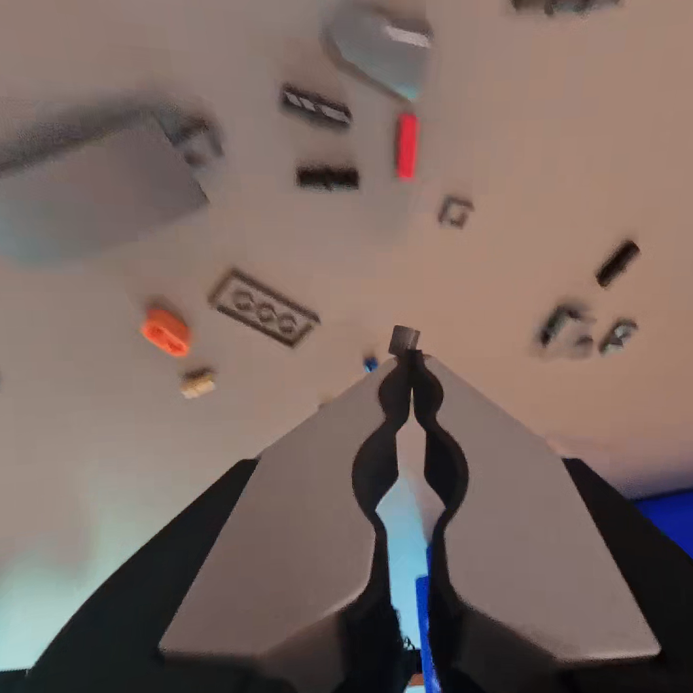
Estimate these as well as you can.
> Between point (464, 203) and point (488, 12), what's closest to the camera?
I'd say point (488, 12).
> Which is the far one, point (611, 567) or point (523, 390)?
My answer is point (523, 390).
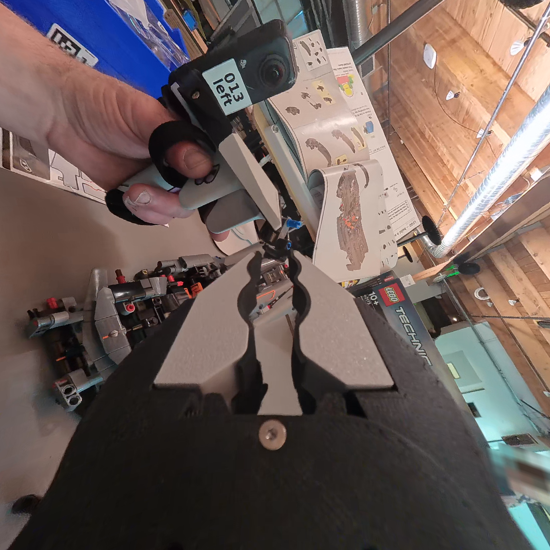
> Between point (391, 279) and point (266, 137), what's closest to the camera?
I'd say point (266, 137).
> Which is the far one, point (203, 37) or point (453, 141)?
My answer is point (453, 141).
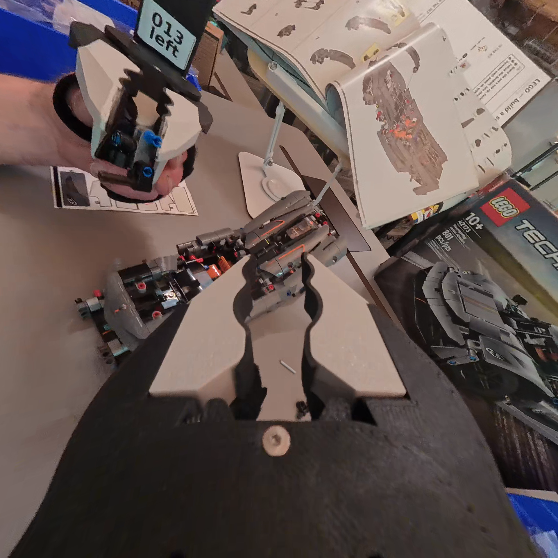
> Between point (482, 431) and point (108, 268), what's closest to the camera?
I'd say point (108, 268).
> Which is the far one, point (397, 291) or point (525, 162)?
My answer is point (525, 162).
